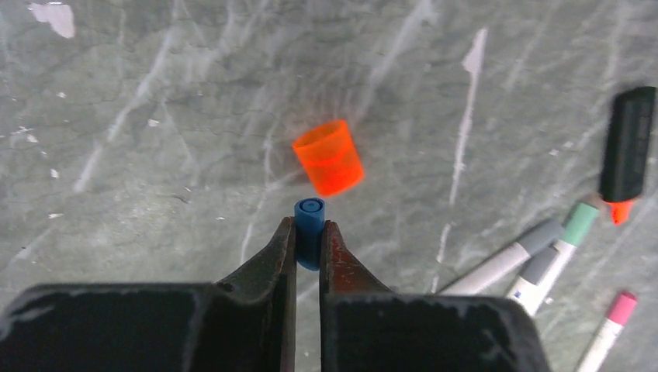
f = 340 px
The gap from the gripper tips to the blue cap located at [309, 207] is around 2.1 cm.
Measured from the fingertips, the pink-ended pen is 33.0 cm away.
Measured from the fingertips, the orange cap located at [325, 150] is 3.5 cm away.
